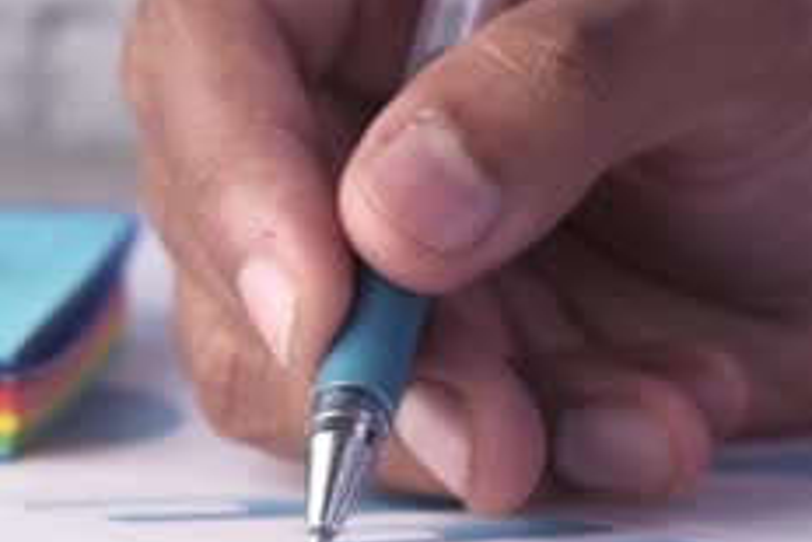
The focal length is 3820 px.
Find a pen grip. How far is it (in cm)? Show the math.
Location: (376, 340)
Edges: (362, 386), (393, 284)
Size in pixels = √((393 - 362)² + (386 - 284)²) = 107 px
Real size ≈ 1.5 cm
Depth = focal length × real size / size in pixels = 3820 × 1.5 / 107 = 53.6 cm
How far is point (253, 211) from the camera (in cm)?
55.5
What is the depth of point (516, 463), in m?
0.560
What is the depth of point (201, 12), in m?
0.595
